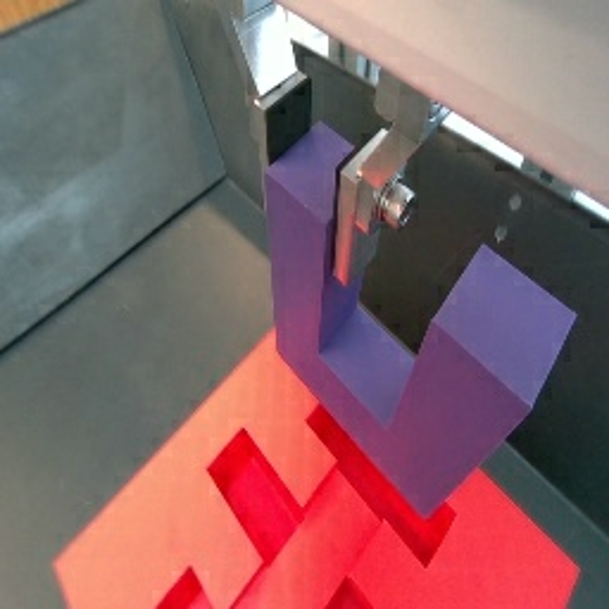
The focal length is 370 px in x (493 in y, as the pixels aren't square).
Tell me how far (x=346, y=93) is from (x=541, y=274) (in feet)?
0.617

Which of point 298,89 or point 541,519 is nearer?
point 298,89

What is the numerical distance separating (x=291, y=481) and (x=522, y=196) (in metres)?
0.210

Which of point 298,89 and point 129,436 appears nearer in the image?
point 298,89

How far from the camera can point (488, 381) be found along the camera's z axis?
10.2 centimetres

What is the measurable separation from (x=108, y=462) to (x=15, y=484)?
7.8cm

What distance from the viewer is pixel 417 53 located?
0.232 feet

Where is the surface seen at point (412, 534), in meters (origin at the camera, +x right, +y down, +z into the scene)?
(0.084, 0.126, 0.269)

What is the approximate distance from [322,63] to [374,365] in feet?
0.785

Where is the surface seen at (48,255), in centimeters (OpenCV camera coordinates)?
(-26.8, -3.9, 39.6)

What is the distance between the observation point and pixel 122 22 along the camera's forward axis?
438 mm

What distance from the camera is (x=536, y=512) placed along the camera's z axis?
0.923 ft

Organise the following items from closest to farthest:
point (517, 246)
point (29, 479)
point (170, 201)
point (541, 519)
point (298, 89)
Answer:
point (298, 89) → point (517, 246) → point (541, 519) → point (29, 479) → point (170, 201)

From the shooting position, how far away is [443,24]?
65 mm

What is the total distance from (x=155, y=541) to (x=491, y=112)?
0.255 meters

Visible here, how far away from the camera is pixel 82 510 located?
0.991 feet

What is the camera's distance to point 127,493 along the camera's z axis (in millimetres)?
253

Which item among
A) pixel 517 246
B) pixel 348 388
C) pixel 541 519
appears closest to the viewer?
pixel 348 388

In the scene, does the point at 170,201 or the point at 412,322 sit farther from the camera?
the point at 170,201

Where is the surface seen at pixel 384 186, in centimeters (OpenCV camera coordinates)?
(2.5, -2.6, 10.7)

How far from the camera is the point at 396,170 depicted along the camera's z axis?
0.107 meters

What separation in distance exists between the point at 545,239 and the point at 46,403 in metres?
0.428

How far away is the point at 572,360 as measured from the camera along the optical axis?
25.3 cm
